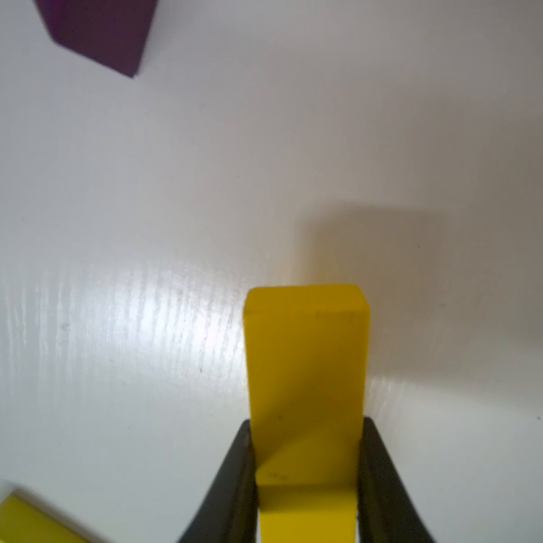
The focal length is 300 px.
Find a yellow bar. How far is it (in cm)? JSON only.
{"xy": [301, 376], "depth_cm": 7.3}
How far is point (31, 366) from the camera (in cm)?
11.2
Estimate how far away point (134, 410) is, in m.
0.117
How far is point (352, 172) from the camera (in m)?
0.094
